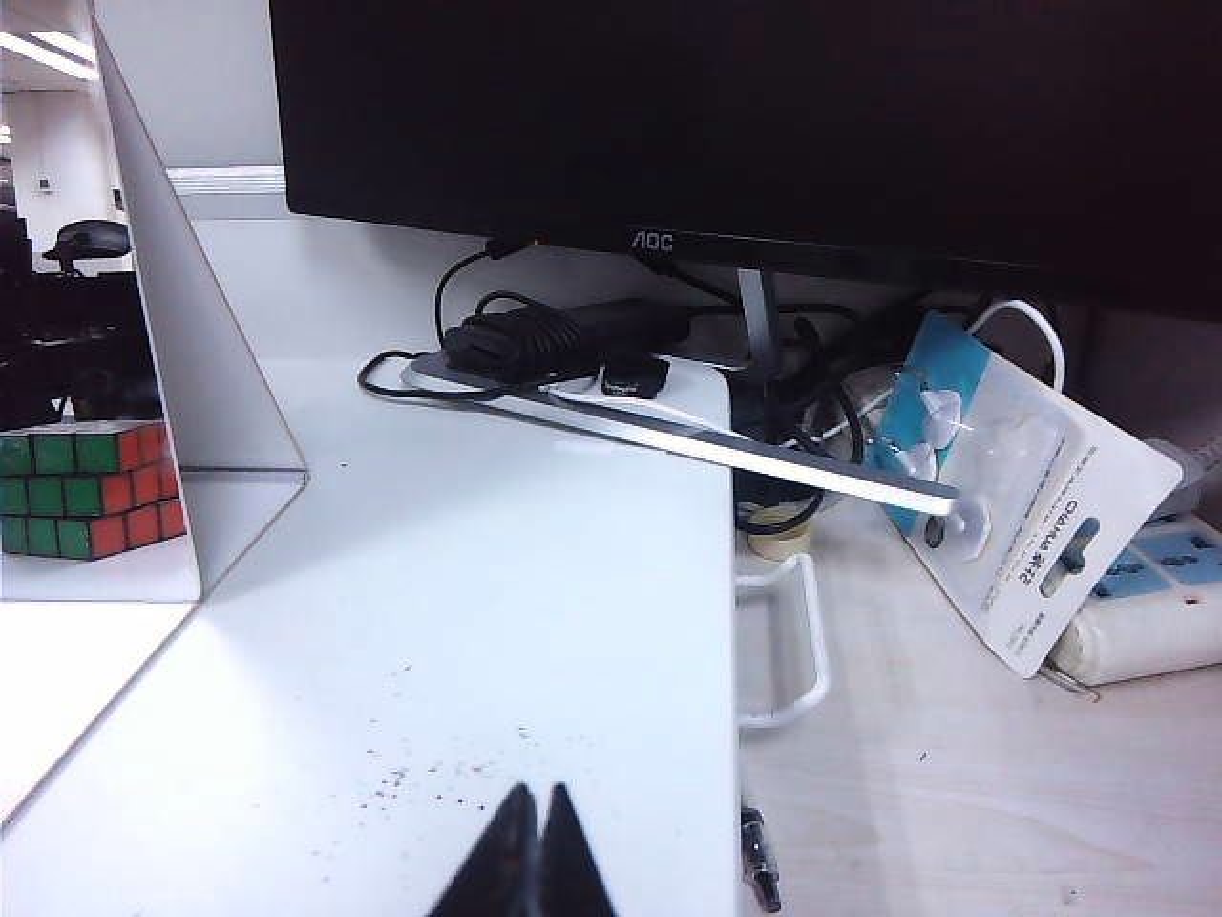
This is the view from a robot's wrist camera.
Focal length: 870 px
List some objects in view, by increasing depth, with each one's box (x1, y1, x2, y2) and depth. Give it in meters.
1. white power strip: [1050, 514, 1222, 686], 0.347 m
2. rubik's cube: [0, 420, 185, 560], 0.352 m
3. black computer monitor: [271, 0, 1222, 308], 0.367 m
4. white plastic handle: [735, 554, 831, 730], 0.382 m
5. tape roll: [747, 506, 811, 562], 0.440 m
6. black power adapter: [443, 298, 691, 384], 0.487 m
7. black cable: [775, 290, 928, 411], 0.543 m
8. black cable: [735, 319, 865, 535], 0.567 m
9. black cable: [638, 256, 863, 323], 0.587 m

